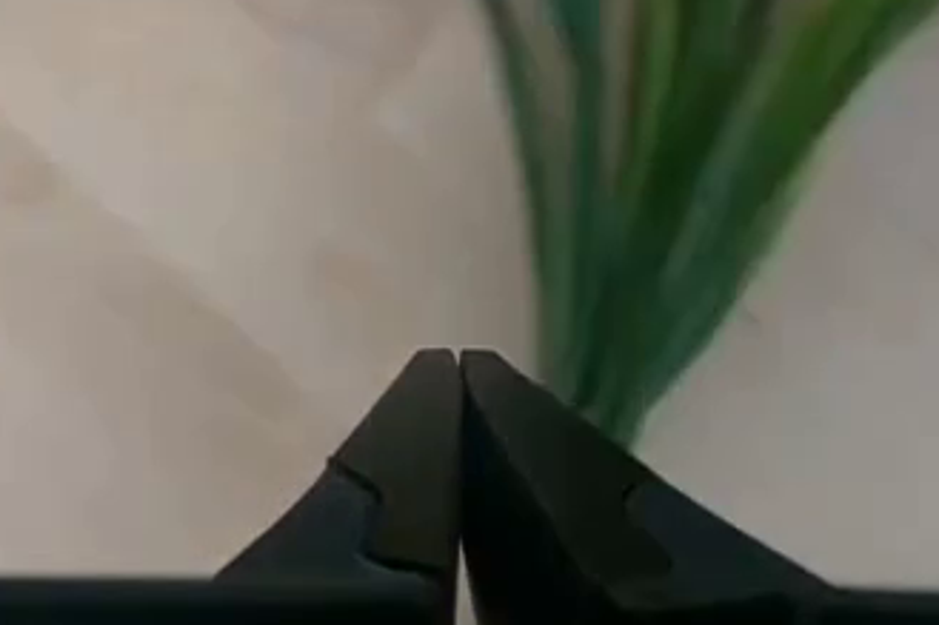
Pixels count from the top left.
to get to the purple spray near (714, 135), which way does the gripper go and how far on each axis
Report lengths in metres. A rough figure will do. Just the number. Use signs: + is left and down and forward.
[-0.05, -0.02, +0.05]
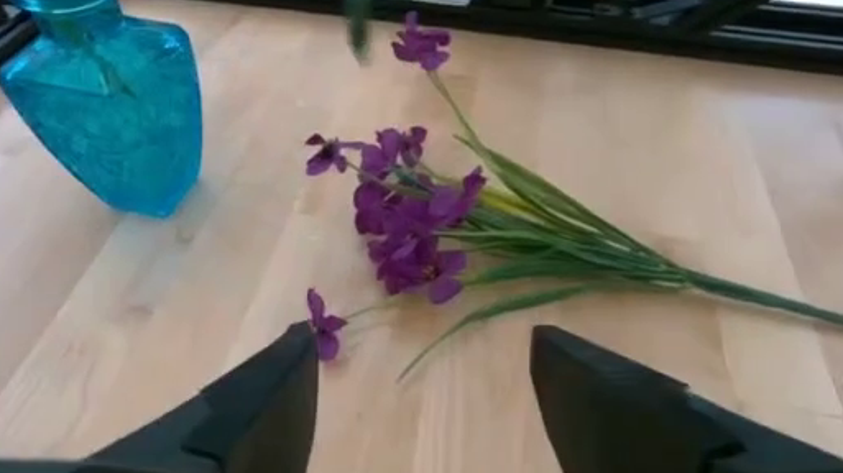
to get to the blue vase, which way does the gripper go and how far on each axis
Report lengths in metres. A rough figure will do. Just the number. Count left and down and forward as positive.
[+0.13, -0.04, +0.16]
